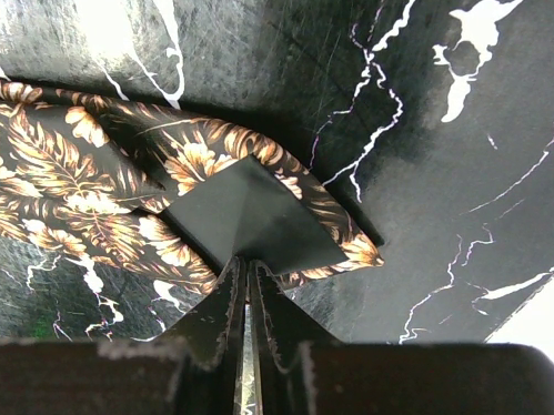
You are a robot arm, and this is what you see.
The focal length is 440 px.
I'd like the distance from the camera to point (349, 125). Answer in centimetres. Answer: 10.6 centimeters
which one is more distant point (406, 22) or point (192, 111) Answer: Point (192, 111)
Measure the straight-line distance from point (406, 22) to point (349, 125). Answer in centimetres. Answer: 2.7 centimeters
